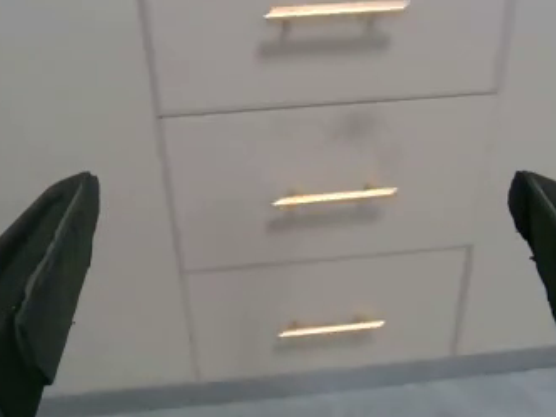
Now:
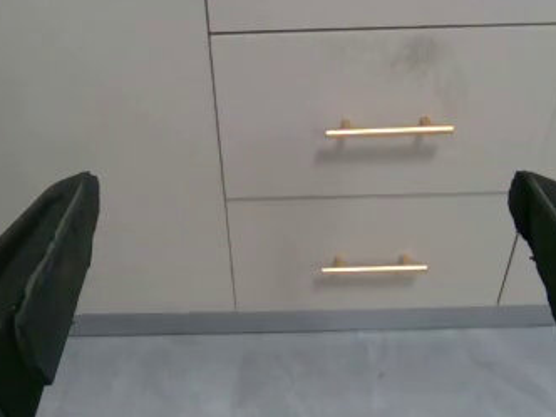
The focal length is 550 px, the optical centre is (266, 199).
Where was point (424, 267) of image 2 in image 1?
[381, 323]
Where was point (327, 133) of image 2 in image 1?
[275, 203]
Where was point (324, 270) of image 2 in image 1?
[282, 335]
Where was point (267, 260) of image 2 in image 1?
[226, 328]
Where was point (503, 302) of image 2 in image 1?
[459, 352]
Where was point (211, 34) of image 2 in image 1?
[160, 117]
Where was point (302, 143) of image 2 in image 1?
[253, 214]
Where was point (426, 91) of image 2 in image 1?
[365, 159]
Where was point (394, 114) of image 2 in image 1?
[338, 182]
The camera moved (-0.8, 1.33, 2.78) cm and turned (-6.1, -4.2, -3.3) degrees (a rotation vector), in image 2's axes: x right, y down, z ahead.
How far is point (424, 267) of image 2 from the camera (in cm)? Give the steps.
In image 1: (381, 323)
Lens distortion: small
Without the rotation = (381, 323) rotated by (6.1, 4.2, 3.3) degrees = (416, 272)
Disparity in x = 416 - 424 = -8 px, too small to triangulate
Estimated depth: about 82.6 cm
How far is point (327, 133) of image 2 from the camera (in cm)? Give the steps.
In image 1: (275, 203)
Lens distortion: small
Without the rotation = (275, 203) rotated by (6.1, 4.2, 3.3) degrees = (317, 146)
Disparity in y = 146 - 133 = 13 px
Pixels from centre = 146 - 199 = -53 px
Depth = (focal length * move down - pixels from centre * move ahead) / disparity = (550 * 1.33 - (-53) * 2.78) / 13 = (731.5 - (-147.34)) / 13 = 878.84 / 13 = 67.6 cm
